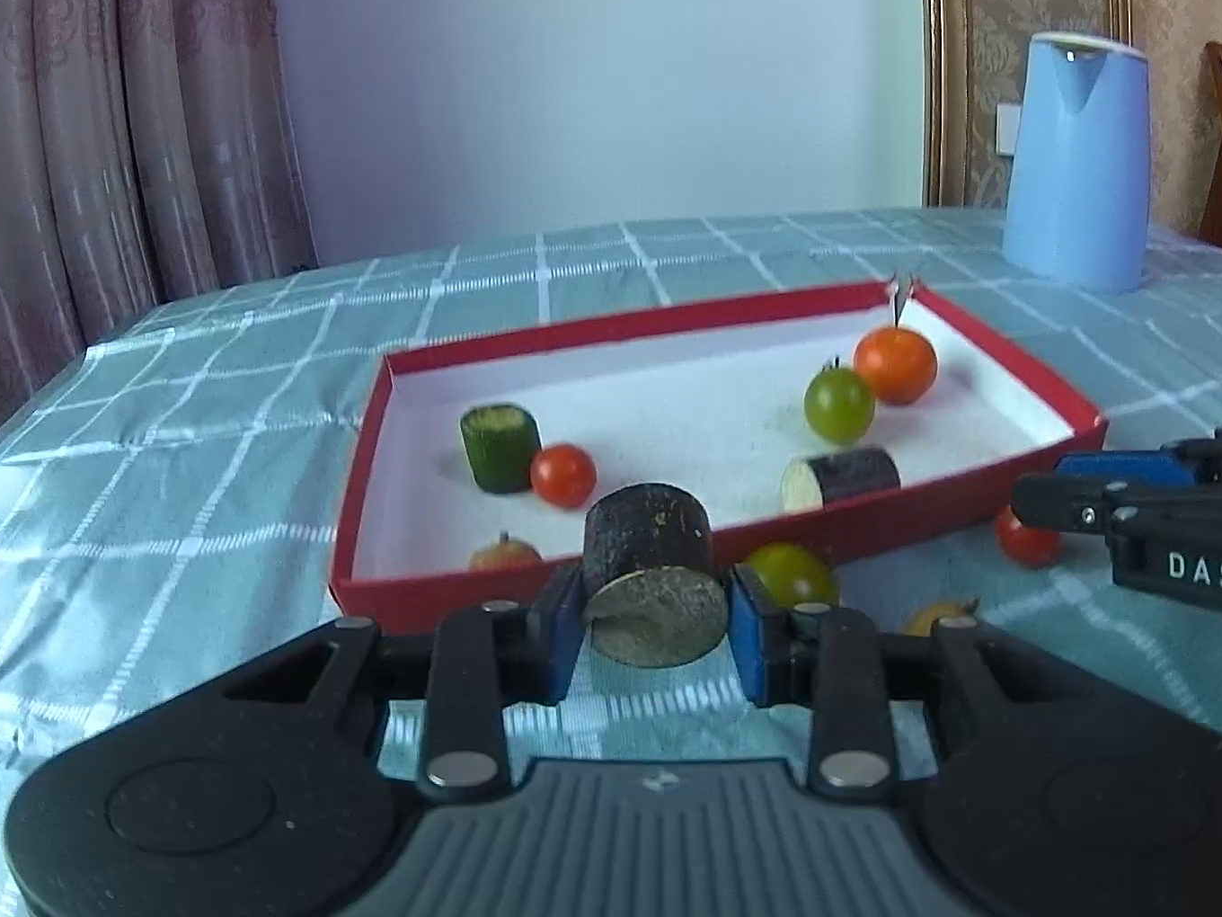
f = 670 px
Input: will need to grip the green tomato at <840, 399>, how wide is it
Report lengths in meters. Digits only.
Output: 0.034
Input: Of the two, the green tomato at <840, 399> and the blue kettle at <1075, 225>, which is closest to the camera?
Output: green tomato
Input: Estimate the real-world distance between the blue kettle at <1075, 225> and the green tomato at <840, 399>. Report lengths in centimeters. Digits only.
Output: 39.2
